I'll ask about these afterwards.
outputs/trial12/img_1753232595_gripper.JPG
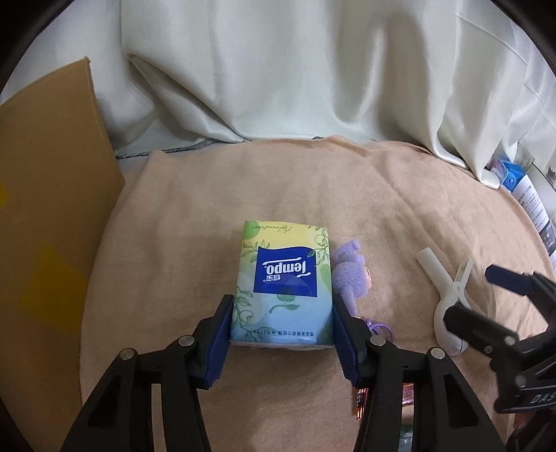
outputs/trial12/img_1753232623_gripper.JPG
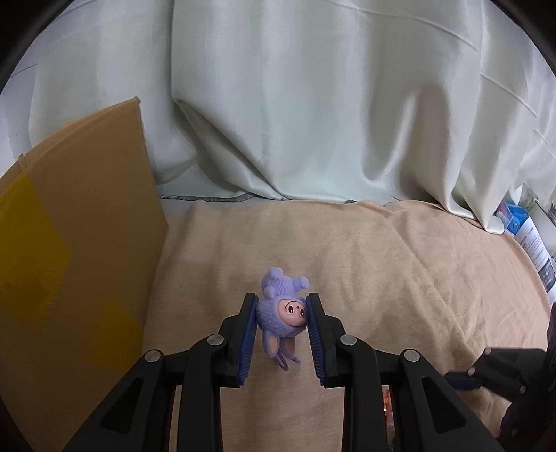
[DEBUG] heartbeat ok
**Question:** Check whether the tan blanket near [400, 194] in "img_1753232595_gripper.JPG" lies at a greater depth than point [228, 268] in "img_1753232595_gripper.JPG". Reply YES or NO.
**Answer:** YES

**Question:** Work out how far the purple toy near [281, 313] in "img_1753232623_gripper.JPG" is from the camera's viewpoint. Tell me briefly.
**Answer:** The depth is 4.1 in.

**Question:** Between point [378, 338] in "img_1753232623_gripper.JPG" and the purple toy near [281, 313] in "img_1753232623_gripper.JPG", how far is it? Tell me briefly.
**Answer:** About 4.6 in.

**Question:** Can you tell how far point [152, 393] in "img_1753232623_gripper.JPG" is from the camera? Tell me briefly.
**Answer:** About 1.8 in.

